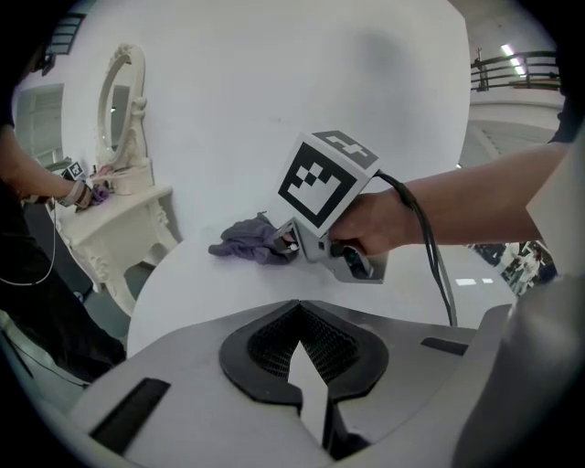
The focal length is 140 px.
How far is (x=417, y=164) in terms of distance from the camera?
1.296 feet

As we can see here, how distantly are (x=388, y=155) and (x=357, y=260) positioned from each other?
0.454 meters

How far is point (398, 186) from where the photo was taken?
0.101 meters

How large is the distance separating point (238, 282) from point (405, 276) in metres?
0.309

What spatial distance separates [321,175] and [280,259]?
153mm

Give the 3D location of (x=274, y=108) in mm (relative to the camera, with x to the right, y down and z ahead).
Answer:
(-72, -386, 339)

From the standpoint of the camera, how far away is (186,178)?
0.455 meters

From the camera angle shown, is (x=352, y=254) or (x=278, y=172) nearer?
(x=352, y=254)

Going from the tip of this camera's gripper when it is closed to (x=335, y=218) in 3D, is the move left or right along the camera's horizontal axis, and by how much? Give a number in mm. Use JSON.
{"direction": "right", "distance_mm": 22}

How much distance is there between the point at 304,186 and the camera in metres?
0.113

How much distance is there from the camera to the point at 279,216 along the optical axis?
1.247 ft

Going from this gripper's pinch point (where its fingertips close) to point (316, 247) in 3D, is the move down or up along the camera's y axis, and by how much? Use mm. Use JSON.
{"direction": "up", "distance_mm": 38}

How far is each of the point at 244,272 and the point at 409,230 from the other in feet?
0.713

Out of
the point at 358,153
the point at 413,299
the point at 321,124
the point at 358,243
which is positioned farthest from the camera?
the point at 321,124

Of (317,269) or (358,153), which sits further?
(317,269)

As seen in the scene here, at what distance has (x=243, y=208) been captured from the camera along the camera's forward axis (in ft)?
1.693

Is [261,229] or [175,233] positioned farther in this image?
[175,233]

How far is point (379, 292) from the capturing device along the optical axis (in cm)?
19.8

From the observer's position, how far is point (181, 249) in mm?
208

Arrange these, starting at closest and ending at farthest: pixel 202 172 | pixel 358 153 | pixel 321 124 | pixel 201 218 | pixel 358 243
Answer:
pixel 358 153, pixel 358 243, pixel 321 124, pixel 202 172, pixel 201 218

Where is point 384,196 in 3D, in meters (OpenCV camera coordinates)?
(0.081, -0.033, 0.115)

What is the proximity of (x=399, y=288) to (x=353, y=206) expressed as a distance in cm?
19.9

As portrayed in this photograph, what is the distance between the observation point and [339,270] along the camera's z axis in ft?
0.546

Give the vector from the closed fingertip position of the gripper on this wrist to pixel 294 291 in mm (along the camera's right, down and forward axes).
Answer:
(-12, 29, 76)

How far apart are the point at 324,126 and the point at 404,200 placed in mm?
403

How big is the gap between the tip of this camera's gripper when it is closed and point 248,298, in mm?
96

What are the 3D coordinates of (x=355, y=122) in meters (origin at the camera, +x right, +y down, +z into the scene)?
(0.181, -0.348, 0.351)
